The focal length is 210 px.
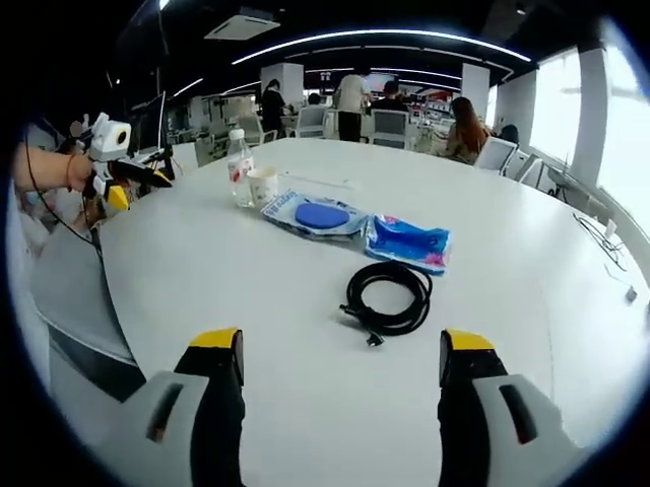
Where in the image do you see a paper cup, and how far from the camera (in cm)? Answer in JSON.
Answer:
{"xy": [263, 188], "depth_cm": 41.2}

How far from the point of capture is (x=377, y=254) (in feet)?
1.08

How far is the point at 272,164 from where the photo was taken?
0.76m

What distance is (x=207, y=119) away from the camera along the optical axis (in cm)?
423.5

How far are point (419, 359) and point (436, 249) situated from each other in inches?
7.39

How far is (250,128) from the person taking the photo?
2.87 metres

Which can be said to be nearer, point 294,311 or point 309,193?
point 294,311

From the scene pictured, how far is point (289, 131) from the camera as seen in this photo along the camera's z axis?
2.98 metres

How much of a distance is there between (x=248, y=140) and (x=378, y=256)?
11.212 feet

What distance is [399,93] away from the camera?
2.34m

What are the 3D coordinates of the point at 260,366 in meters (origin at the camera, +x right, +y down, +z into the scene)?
(-0.080, 0.137, 0.184)

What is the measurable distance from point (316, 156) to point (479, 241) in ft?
2.24

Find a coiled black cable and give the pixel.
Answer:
(390,297)

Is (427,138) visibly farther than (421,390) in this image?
Yes

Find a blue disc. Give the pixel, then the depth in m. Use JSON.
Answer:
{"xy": [317, 216], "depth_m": 0.409}

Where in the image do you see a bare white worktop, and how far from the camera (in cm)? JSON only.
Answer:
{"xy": [204, 274], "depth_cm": 29.0}

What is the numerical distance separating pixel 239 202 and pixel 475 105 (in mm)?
6070

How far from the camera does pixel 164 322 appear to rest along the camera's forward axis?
0.21 m

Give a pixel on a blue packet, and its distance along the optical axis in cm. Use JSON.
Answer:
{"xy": [408, 244], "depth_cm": 33.9}

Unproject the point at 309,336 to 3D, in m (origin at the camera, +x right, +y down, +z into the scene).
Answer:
(-0.030, 0.112, 0.219)

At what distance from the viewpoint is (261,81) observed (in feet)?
15.10

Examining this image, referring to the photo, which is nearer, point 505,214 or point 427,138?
point 505,214

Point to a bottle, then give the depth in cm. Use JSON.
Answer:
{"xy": [240, 167], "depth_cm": 41.2}
